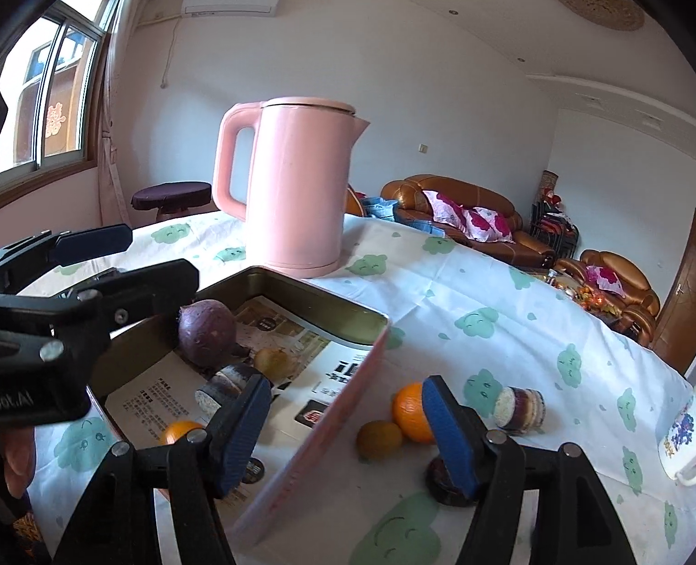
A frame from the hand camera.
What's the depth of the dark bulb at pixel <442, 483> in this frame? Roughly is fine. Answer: approximately 0.12 m
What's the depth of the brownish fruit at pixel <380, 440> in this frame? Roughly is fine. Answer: approximately 0.15 m
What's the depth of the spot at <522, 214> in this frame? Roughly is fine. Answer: approximately 3.58 m
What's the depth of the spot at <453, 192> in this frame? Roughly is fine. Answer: approximately 2.68 m
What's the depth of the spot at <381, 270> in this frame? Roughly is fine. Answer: approximately 0.41 m
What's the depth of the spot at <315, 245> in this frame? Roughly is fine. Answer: approximately 0.36 m
